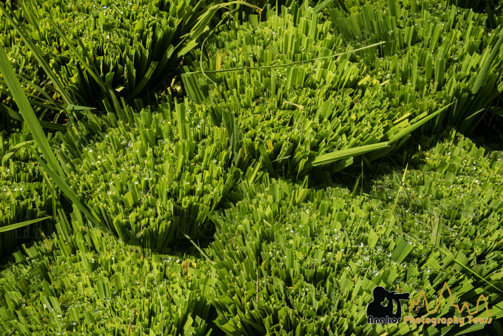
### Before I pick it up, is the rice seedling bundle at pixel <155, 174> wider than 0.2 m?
Nope.

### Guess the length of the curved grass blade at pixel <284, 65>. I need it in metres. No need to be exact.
0.14

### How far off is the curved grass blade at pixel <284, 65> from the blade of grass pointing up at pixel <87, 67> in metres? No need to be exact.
0.14

